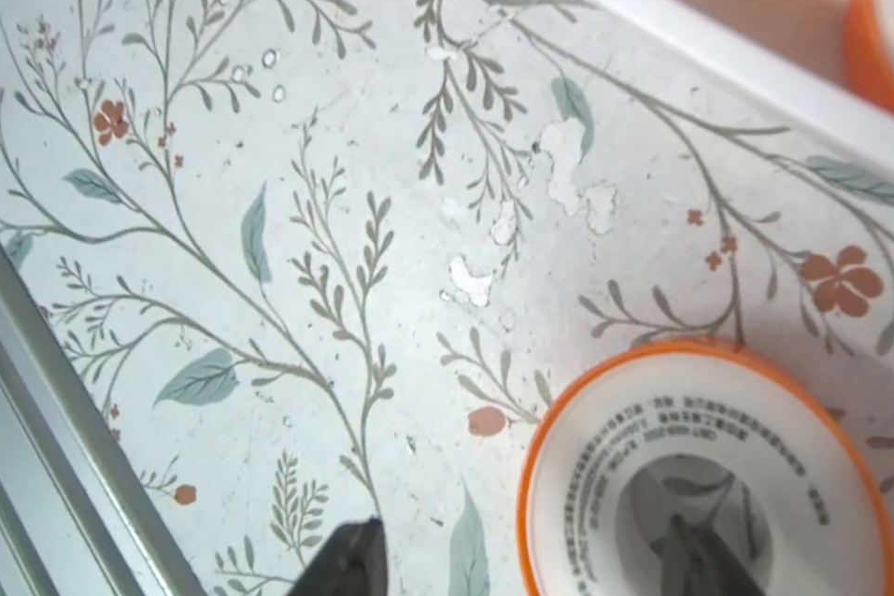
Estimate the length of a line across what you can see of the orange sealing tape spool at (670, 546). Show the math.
Real span ≈ 7.1 cm
Opposite edges: (526, 584), (879, 493)
Apparent span = √((879 − 526)² + (584 − 493)²) = 365 px
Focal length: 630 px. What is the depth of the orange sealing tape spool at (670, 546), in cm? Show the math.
Distance = focal length × real span / apparent span = 630 × 7.1 / 365 = 12.3 cm
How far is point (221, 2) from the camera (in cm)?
21.1
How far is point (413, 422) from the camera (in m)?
0.17
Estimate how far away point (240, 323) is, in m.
0.20
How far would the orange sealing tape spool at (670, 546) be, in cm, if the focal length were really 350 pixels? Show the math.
Distance = focal length × real span / apparent span = 350 × 7.1 / 365 = 6.8 cm
